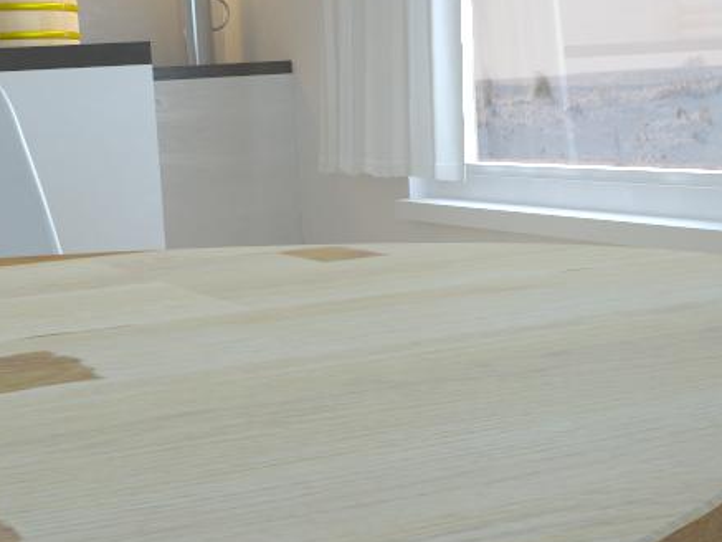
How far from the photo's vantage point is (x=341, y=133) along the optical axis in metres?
3.99

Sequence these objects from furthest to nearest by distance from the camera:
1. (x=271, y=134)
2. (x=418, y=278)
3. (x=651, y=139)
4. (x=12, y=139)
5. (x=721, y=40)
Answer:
(x=271, y=134)
(x=651, y=139)
(x=721, y=40)
(x=12, y=139)
(x=418, y=278)

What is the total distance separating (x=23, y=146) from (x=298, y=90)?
298 centimetres

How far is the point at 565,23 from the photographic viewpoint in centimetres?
336

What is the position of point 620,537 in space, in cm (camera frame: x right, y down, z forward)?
(7, 7, 37)

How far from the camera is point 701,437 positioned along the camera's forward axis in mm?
470

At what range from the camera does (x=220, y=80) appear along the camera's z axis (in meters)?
4.49

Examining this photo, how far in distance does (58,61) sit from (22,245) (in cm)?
94

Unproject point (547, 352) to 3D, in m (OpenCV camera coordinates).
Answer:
(0.08, 0.04, 0.63)

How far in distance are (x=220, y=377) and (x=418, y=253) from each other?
429 millimetres

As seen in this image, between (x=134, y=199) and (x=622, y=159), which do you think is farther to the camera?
(x=622, y=159)

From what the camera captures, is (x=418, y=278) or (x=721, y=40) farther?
(x=721, y=40)

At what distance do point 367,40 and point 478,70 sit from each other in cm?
30

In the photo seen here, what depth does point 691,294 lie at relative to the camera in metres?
0.77

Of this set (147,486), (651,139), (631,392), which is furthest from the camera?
(651,139)

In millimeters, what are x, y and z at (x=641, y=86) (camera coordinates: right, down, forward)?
(599, -393, 3130)

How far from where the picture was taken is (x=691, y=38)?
2.96m

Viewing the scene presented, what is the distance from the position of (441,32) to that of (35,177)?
82.0 inches

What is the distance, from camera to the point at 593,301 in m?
0.76

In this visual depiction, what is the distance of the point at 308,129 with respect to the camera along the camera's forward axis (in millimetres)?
4523

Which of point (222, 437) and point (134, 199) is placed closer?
point (222, 437)

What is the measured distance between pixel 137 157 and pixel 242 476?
84.1 inches

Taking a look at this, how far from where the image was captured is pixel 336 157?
13.7 ft
